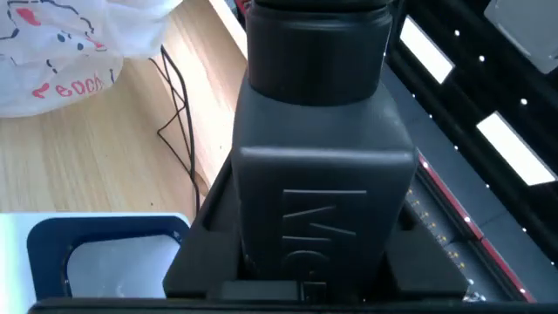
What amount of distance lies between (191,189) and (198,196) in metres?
0.014

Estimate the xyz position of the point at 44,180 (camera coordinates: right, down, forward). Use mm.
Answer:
(-157, 17, 191)

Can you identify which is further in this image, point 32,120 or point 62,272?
point 32,120

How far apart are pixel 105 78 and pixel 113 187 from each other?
0.100 m

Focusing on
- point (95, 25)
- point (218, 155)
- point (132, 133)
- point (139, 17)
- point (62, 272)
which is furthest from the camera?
point (218, 155)

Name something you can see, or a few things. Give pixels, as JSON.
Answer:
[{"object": "scanner window", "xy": [97, 253]}, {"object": "bottle", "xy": [314, 174]}]

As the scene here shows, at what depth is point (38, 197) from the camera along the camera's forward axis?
18.0cm

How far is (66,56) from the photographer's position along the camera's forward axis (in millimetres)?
180

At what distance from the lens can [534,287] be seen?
1886 mm

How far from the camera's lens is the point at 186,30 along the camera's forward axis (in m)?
0.568

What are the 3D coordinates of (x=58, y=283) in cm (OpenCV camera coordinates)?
(-7.8, 4.6, 10.1)

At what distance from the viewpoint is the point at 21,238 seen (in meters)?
0.098

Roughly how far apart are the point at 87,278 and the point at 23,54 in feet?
0.432

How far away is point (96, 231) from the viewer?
0.410 feet

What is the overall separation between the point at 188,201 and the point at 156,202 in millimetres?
73

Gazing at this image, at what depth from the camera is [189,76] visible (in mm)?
537

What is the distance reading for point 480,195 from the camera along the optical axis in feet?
6.968

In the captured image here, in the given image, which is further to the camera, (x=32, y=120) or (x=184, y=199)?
(x=184, y=199)
